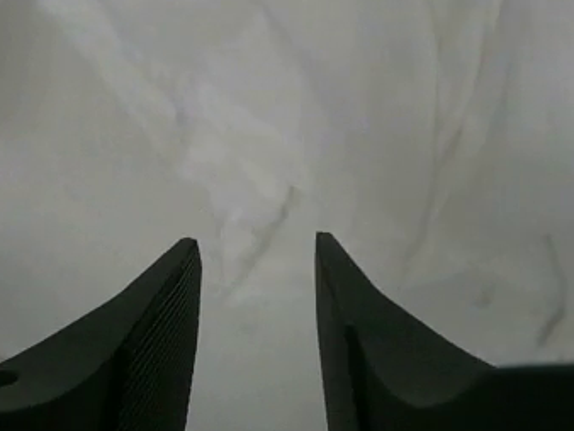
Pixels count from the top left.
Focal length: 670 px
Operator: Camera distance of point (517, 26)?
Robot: 7.6 in
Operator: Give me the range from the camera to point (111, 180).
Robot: 11.8 in
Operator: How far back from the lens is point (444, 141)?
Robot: 8.4 in
